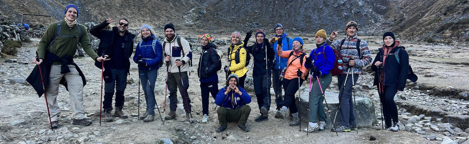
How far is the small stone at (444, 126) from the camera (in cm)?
627.3
